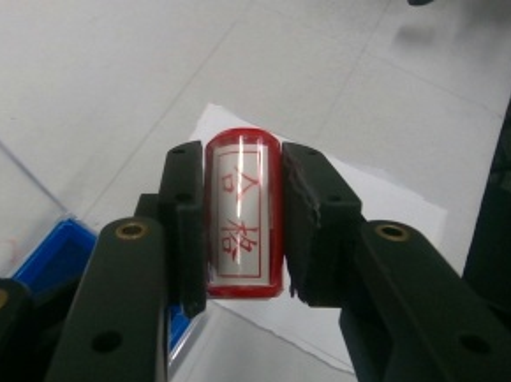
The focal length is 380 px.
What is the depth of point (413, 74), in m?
0.275
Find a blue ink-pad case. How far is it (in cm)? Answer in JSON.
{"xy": [55, 256], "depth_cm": 18.7}
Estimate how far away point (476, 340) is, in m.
0.055
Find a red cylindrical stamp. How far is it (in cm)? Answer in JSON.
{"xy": [244, 213], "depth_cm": 10.4}
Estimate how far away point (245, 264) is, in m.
0.103
